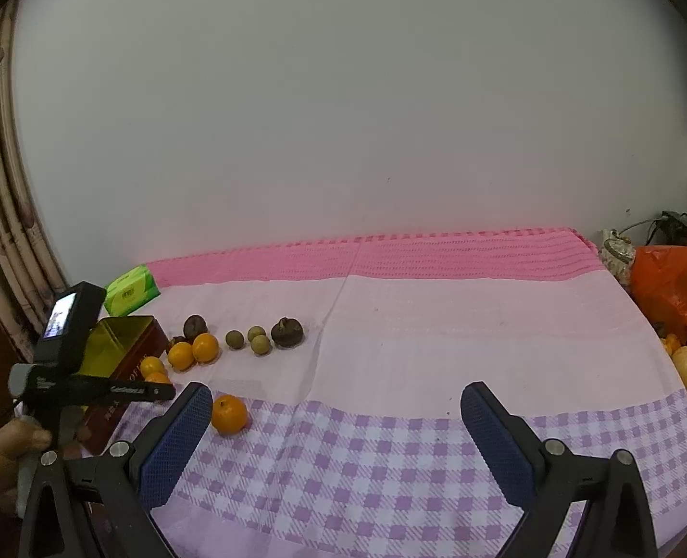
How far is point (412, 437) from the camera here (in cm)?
23.5

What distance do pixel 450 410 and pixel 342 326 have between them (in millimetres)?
175

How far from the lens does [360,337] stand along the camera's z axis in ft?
1.174

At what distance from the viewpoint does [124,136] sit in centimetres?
54.9

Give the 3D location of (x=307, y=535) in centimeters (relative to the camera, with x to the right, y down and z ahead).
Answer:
(-2.7, 19.5, 16.3)

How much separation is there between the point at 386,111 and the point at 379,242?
0.253m

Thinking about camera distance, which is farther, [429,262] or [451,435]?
[429,262]

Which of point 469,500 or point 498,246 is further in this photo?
point 498,246

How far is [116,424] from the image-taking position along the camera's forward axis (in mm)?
266

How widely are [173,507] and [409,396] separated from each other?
0.859 feet

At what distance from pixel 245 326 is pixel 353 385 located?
201 mm

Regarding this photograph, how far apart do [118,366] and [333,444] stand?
0.299 m

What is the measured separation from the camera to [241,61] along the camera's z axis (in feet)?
1.447

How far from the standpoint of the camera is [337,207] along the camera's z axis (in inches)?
22.94

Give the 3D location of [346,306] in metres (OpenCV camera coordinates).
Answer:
(0.004, 0.039, 0.414)

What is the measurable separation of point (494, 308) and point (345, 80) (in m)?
0.448

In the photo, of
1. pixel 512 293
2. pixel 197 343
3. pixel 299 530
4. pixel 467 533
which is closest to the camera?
pixel 467 533

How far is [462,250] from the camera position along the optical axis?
50.3 centimetres

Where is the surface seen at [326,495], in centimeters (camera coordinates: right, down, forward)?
(-1.3, 17.5, 19.4)

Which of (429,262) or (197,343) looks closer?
(197,343)

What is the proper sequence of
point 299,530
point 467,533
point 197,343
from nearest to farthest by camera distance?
point 467,533
point 299,530
point 197,343

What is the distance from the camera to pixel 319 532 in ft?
0.541

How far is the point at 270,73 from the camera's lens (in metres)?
0.453
